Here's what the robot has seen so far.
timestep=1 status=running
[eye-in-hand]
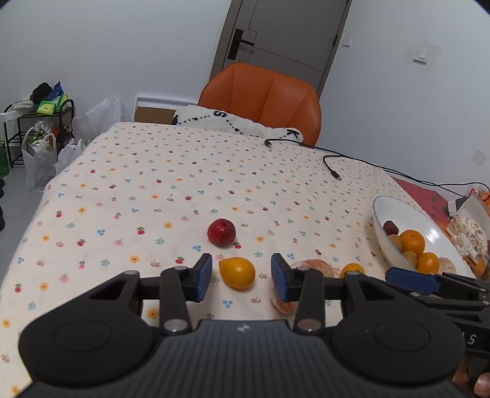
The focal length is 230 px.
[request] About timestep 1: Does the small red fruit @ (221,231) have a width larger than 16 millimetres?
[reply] yes
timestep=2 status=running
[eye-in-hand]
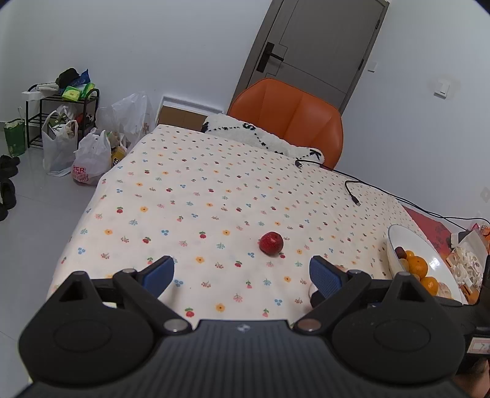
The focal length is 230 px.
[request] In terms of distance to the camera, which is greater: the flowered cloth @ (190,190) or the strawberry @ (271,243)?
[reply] flowered cloth
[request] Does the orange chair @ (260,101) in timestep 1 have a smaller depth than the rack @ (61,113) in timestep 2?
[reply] yes
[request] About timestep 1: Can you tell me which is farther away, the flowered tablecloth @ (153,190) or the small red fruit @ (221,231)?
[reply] flowered tablecloth
